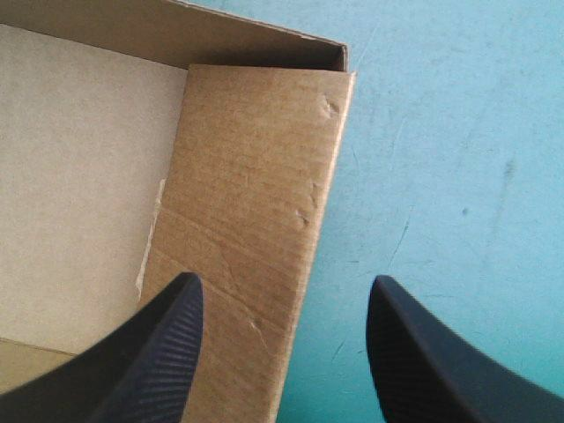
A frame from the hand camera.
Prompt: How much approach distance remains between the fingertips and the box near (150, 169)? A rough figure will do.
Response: 14cm or so.

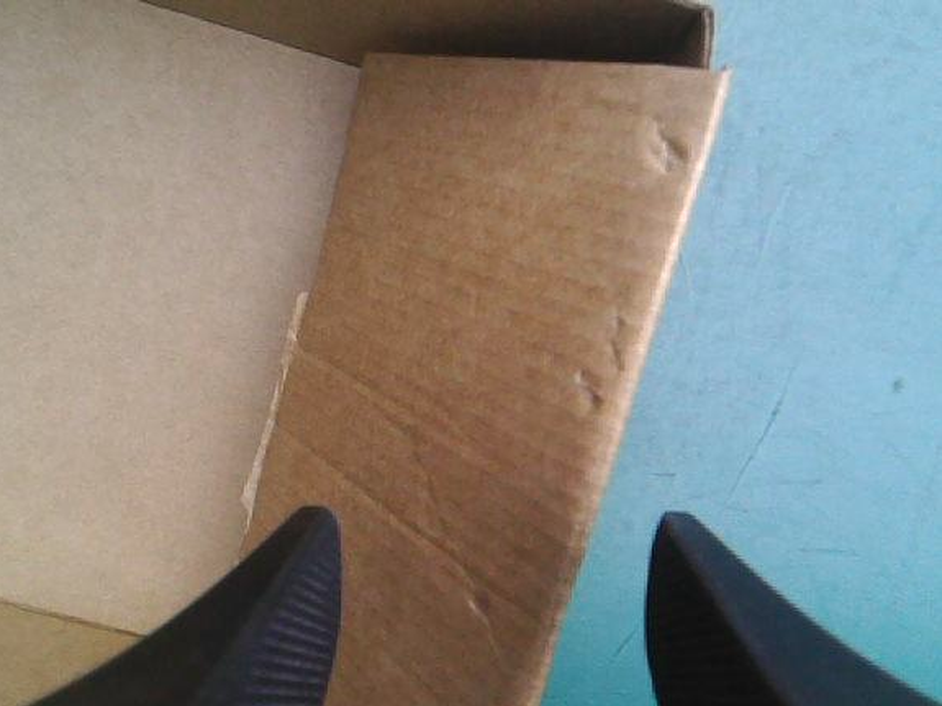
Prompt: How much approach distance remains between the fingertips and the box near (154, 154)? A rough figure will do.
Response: 13cm or so.

